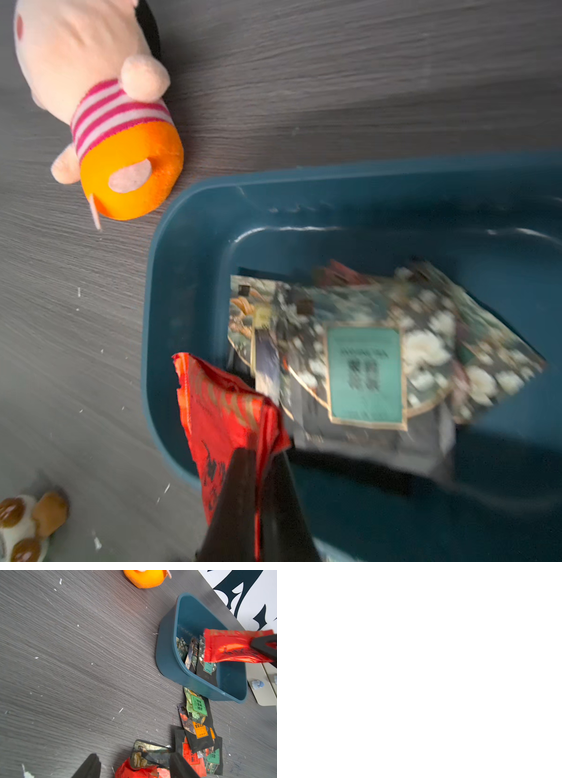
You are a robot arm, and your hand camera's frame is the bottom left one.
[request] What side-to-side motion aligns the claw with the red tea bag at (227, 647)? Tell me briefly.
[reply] From here, 151 millimetres to the right.
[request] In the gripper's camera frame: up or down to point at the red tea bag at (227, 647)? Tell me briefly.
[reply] Up from the camera's view.
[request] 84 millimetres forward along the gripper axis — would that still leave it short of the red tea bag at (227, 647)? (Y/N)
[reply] Y
